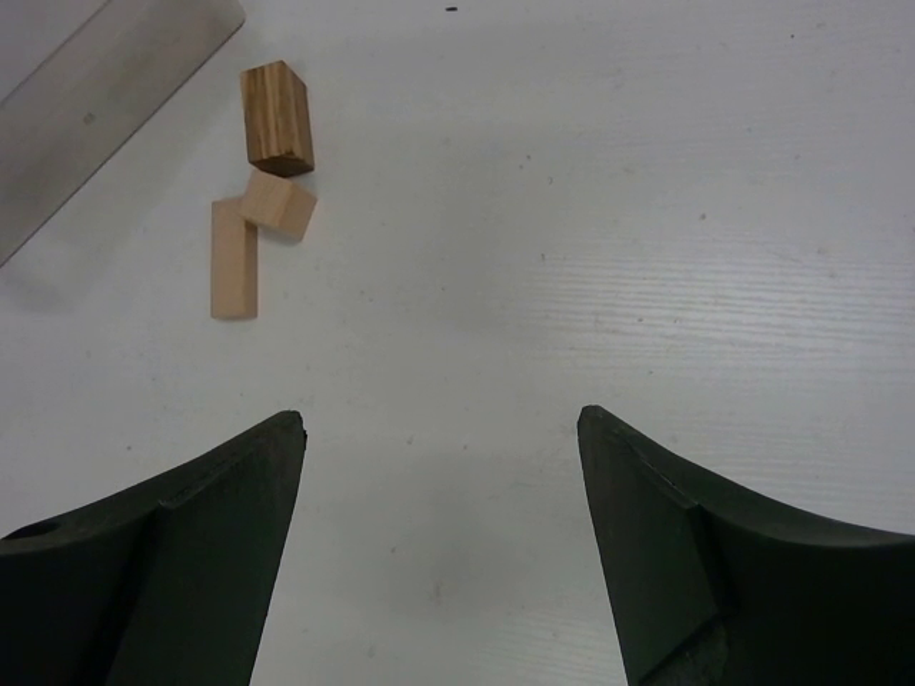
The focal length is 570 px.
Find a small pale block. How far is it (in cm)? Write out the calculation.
Position in the image: (233, 267)
Edge pixels: (234, 197), (234, 319)
Apparent size = 319 − 197 = 122 px
Physical size ≈ 7.7 cm
Depth = focal length × physical size / apparent size = 570 × 7.7 / 122 = 36.0 cm
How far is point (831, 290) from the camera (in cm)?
28.4
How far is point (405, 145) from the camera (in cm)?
34.4
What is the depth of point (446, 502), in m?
0.321
